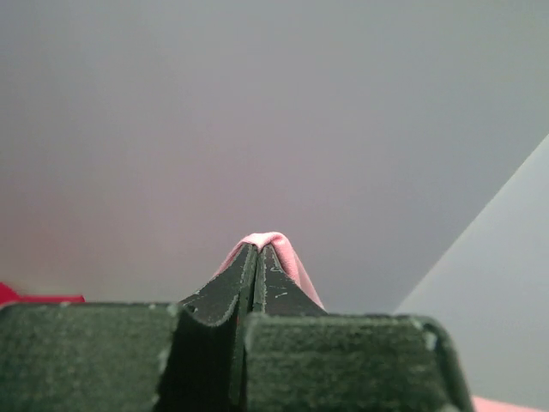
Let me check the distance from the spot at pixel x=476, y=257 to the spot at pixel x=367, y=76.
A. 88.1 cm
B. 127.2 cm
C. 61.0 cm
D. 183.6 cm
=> C. 61.0 cm
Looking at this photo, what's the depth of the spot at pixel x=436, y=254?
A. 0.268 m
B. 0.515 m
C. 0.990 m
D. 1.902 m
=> C. 0.990 m
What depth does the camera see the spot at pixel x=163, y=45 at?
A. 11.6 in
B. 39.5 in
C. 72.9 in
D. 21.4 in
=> D. 21.4 in
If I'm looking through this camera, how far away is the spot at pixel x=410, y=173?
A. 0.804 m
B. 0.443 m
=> A. 0.804 m
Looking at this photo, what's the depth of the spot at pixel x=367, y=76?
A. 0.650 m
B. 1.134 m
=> A. 0.650 m
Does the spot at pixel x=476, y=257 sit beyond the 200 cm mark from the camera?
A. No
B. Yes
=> A. No
